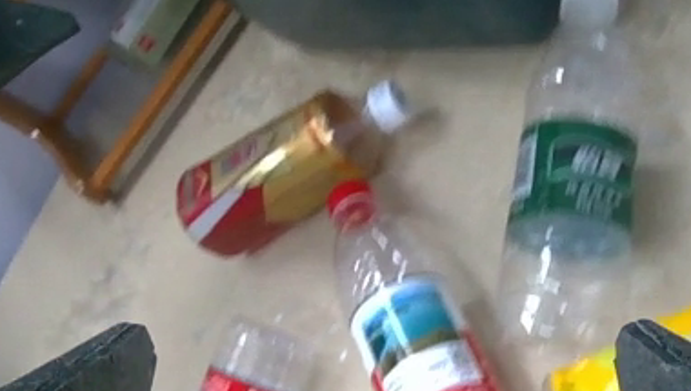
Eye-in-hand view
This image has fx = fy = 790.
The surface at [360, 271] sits 44.6 cm from the camera.
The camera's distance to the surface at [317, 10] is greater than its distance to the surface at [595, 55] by 10.8 cm.
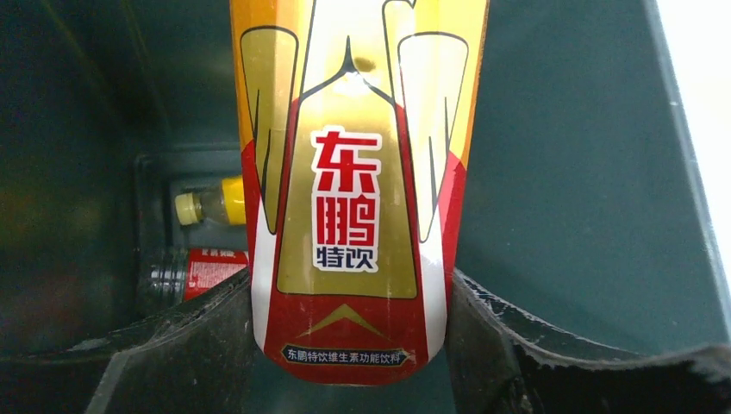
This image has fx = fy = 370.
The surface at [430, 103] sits 9.8 cm from the camera.
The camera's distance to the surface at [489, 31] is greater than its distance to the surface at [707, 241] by 8.5 cm.
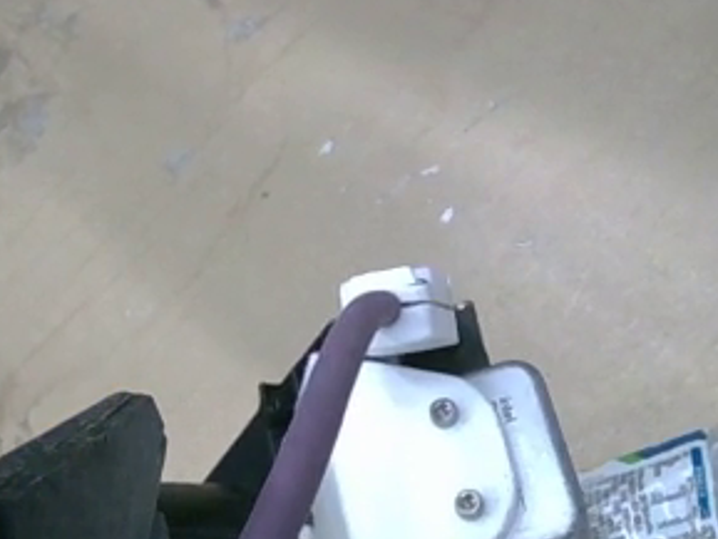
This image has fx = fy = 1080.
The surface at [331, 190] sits 46.1 cm from the camera.
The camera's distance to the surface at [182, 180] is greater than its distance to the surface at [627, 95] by 11.4 cm.
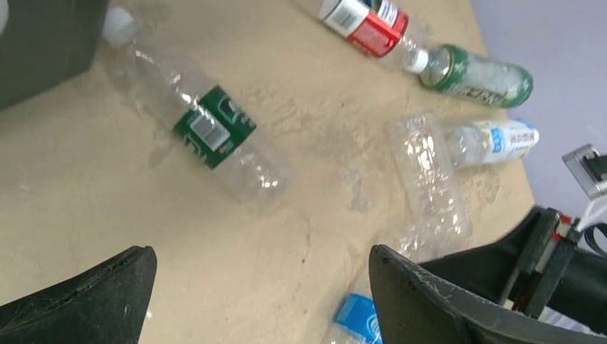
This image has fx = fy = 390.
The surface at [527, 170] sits 72.5 cm from the camera.
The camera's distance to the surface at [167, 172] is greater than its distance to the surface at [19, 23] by 18.3 cm.
